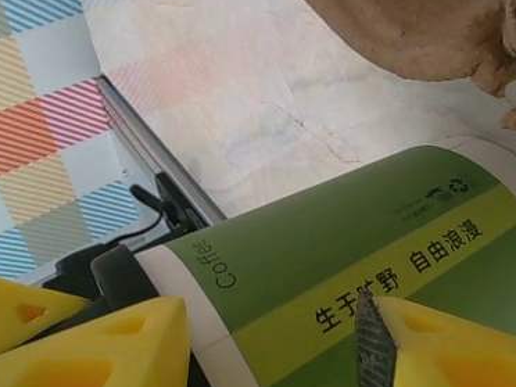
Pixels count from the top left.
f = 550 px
Q: Quick check: fingertips to the green paper cup, along the approach axis, how far?
A: 4 cm
Q: Relative to my fingertips, how far to the side is the green paper cup?
A: right 4 cm
